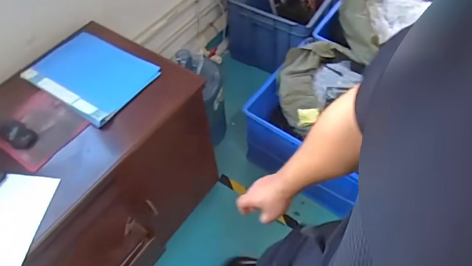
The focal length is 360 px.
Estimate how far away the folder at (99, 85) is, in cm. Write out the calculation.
Endpoints: (20, 77), (160, 68)
Actual span ≈ 39.5 cm
Apparent span = sqrt((160 - 20)^2 + (77 - 68)^2) = 140 px
Depth = focal length * actual span / apparent span = 360 * 39.5 / 140 = 101.6 cm
